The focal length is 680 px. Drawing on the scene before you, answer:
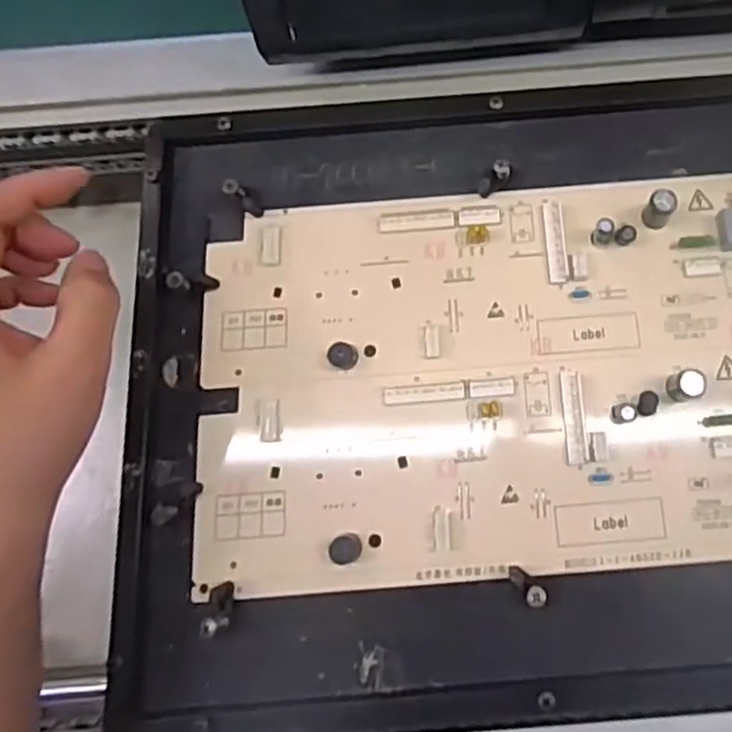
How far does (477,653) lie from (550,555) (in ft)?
0.16

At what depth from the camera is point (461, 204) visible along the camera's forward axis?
12.65 inches

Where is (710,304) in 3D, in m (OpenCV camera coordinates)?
(0.160, -0.027, 0.294)

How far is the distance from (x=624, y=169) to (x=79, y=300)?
0.798 feet

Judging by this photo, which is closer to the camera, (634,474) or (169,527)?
(634,474)

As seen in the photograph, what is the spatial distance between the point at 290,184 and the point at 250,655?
0.21 meters

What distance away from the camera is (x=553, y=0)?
0.920ft

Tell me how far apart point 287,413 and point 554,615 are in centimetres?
14.4

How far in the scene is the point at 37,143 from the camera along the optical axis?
1.253 ft

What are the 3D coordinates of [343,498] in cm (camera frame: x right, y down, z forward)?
(-0.7, 5.6, 31.9)

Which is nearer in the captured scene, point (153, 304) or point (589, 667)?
point (589, 667)

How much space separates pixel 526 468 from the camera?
304 mm

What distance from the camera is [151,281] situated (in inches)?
13.43

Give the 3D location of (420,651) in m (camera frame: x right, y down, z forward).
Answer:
(0.026, 0.116, 0.303)

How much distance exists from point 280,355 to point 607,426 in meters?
0.15

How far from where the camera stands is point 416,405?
31.7cm

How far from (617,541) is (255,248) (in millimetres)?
214

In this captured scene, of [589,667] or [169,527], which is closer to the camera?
[589,667]

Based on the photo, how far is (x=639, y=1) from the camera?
27.4 cm

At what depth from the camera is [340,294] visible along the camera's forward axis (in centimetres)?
33.2

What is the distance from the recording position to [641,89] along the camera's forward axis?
31.1cm
